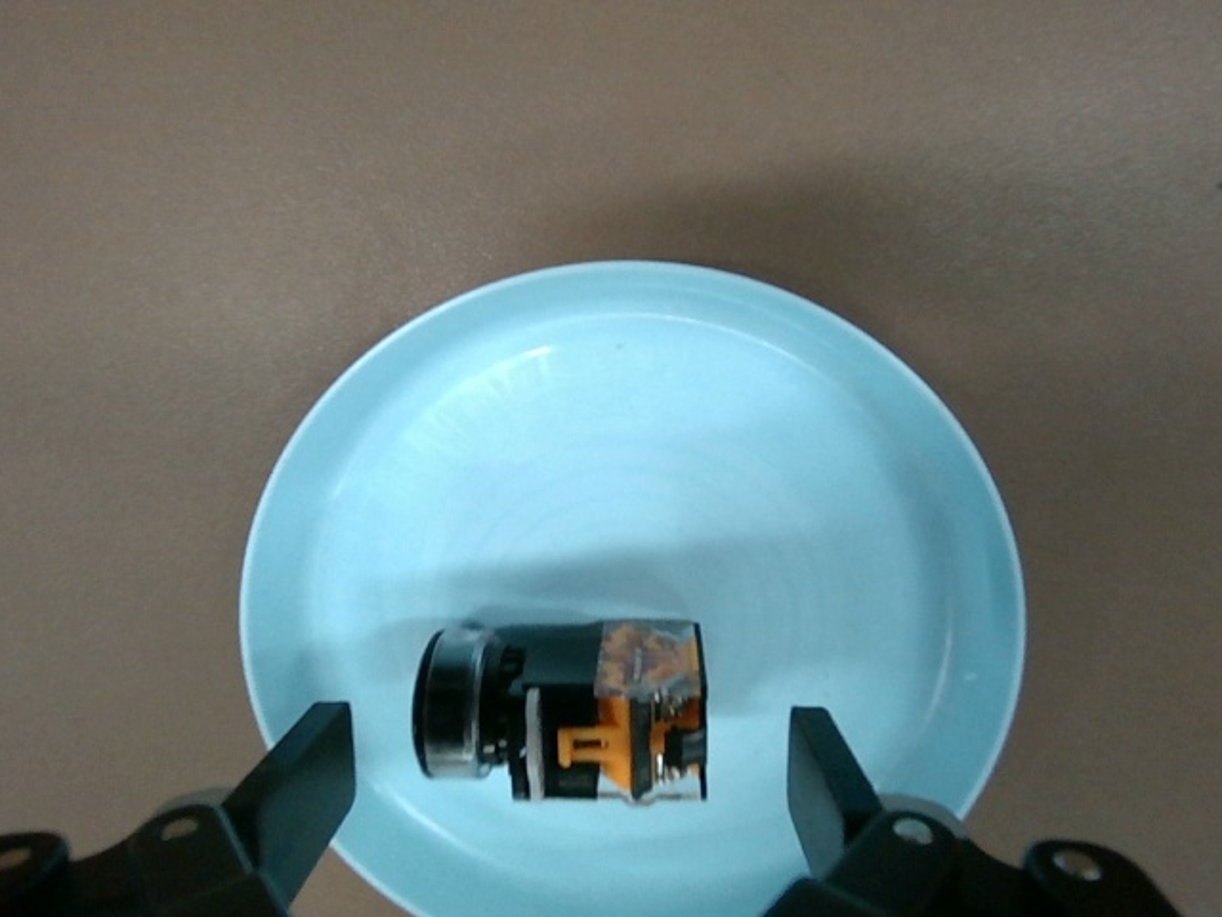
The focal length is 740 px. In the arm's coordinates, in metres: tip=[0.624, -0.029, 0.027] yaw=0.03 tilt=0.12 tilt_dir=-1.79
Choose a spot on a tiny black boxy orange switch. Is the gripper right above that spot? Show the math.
Tiny black boxy orange switch: at (568, 715)
Spot straight below the gripper: (570, 746)
Error right in the image ≈ -0.001 m
Error up in the image ≈ 0.008 m
Image right, in the arm's axes = (cos(yaw), sin(yaw)) = (cos(0.03), sin(0.03)) = (1.000, 0.030)
Image up, in the arm's axes = (-sin(yaw), cos(yaw)) = (-0.030, 1.000)
Move = error right × image right + error up × image up = -0.001 × (1.000, 0.030) + 0.008 × (-0.030, 1.000) = (-0.001, 0.008) m
New position = tip + move = (0.624, -0.029) + (-0.001, 0.008) = (0.623, -0.021) m
Length of the move = √((-0.001)² + 0.008²) = 0.008 m
Lined up (within 0.02 m)? 0.008 < 0.02, so yes
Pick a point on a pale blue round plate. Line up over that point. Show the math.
Pale blue round plate: at (764, 459)
Spot straight below the gripper: (570, 746)
Error right in the image ≈ 0.046 m
Error up in the image ≈ 0.059 m
Image right, in the arm's axes = (cos(yaw), sin(yaw)) = (cos(0.03), sin(0.03)) = (1.000, 0.030)
Image up, in the arm's axes = (-sin(yaw), cos(yaw)) = (-0.030, 1.000)
Move = error right × image right + error up × image up = 0.046 × (1.000, 0.030) + 0.059 × (-0.030, 1.000) = (0.044, 0.060) m
New position = tip + move = (0.624, -0.029) + (0.044, 0.060) = (0.668, 0.031) m
Length of the move = √(0.044² + 0.060²) = 0.074 m
Already lined up (within 0.02 m)? 0.074 ≥ 0.02, so no
